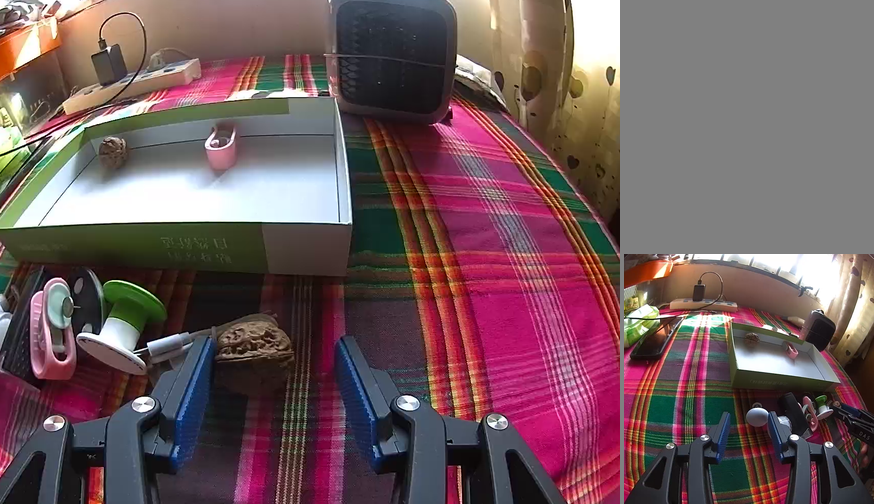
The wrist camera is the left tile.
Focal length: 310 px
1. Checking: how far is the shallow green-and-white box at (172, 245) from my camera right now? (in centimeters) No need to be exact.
Roughly 14cm.
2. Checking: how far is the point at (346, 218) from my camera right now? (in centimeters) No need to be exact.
Roughly 13cm.
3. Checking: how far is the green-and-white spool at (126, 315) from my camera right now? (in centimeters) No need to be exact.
Roughly 11cm.
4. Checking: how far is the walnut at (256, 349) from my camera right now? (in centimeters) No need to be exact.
Roughly 11cm.
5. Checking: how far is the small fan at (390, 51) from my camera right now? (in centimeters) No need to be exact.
Roughly 22cm.
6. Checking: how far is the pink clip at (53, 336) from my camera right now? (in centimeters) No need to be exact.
Roughly 10cm.
